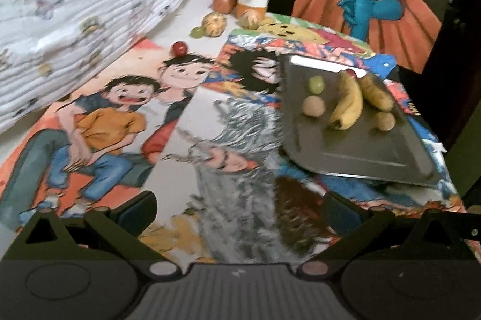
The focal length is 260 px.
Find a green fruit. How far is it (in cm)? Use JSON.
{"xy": [317, 81], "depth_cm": 36.6}
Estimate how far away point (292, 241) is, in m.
0.170
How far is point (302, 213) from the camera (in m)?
0.196
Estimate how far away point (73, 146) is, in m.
0.218
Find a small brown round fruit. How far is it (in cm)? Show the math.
Location: (313, 105)
Endpoints: (313, 95), (313, 117)
Size in the image = 117 - 95 = 22 px
Physical size ≈ 2.8 cm
Distance from the camera = focal length × physical size / size in the image = 260 × 2.8 / 22 = 33.1 cm
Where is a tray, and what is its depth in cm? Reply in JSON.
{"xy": [359, 152], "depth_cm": 27.7}
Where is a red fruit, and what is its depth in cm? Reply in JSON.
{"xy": [179, 48], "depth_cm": 39.9}
